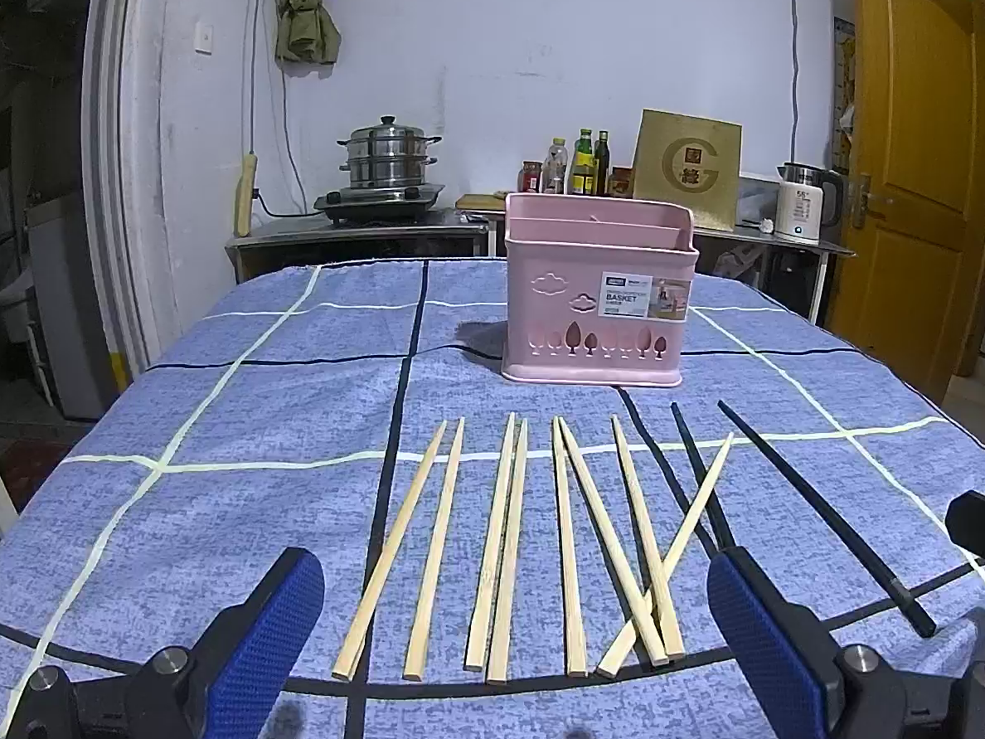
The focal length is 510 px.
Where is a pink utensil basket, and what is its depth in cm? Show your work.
Location: (598, 290)
Edges: (507, 286), (690, 293)
Apparent span = sqrt((690 - 507)**2 + (293 - 286)**2) = 183 px
True span ~ 13.9 cm
Distance = focal length * true span / apparent span = 510 * 13.9 / 183 = 38.7 cm
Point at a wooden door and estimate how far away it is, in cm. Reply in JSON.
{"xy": [912, 162], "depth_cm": 119.1}
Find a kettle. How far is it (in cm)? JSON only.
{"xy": [804, 203], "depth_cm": 121.9}
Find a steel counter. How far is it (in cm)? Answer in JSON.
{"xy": [356, 235], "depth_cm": 123.0}
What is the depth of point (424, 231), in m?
1.232
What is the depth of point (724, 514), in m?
0.260
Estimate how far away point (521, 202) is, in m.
0.419
